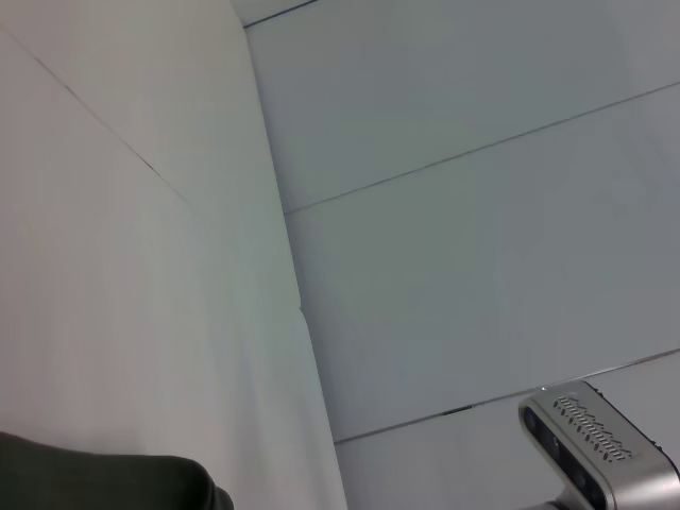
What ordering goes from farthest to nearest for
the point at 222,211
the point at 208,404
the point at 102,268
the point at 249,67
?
the point at 249,67 → the point at 222,211 → the point at 208,404 → the point at 102,268

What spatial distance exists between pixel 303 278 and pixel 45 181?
2.192 feet

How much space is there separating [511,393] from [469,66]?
543 mm

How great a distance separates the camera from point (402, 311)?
39.18 inches

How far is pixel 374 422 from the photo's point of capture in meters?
0.954

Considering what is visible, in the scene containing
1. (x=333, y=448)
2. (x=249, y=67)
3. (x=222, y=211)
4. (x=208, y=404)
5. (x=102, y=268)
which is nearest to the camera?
(x=102, y=268)

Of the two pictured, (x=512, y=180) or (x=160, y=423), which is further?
(x=512, y=180)

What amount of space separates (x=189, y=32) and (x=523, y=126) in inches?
20.93

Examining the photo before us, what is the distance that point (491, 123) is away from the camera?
3.453ft

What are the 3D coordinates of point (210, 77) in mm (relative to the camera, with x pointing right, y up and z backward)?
(-165, 247, -877)

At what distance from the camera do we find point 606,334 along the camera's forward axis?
35.89 inches

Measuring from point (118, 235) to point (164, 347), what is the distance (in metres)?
0.091

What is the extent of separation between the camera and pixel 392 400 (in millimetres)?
957

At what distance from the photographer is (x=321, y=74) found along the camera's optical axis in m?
1.162

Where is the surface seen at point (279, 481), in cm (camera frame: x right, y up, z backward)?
(-5.3, -22.3, -65.3)

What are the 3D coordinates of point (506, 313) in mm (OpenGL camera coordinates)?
(254, -80, -954)

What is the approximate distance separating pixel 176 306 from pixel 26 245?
18.4 centimetres

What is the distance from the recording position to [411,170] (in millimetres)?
1065

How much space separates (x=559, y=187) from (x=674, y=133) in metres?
0.182

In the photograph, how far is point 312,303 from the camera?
1.037m

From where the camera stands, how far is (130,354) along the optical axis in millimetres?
438

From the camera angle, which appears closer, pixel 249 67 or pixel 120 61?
pixel 120 61
